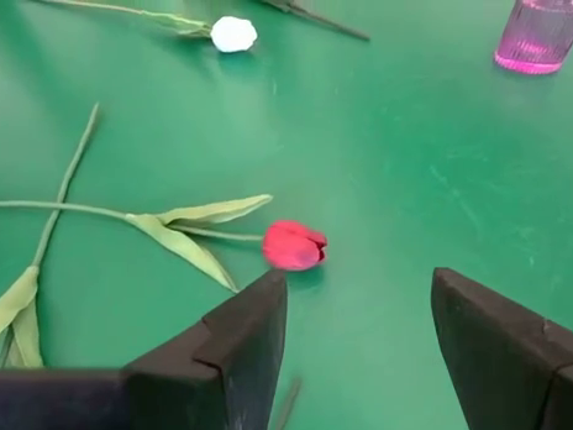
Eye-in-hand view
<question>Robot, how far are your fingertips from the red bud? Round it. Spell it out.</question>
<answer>Seventeen centimetres.</answer>
